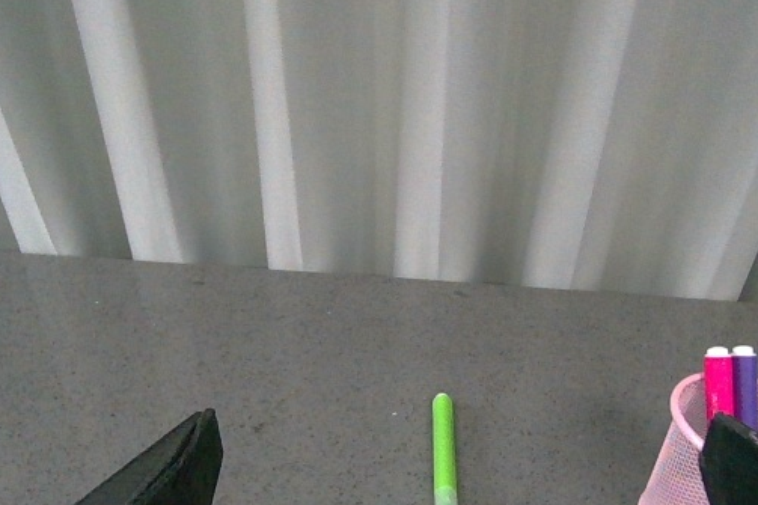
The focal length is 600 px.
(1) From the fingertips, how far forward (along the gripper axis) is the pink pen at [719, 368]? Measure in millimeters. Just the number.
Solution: 202
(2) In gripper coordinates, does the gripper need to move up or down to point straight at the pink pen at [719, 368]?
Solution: down
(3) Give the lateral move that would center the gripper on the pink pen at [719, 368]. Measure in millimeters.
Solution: right: 174
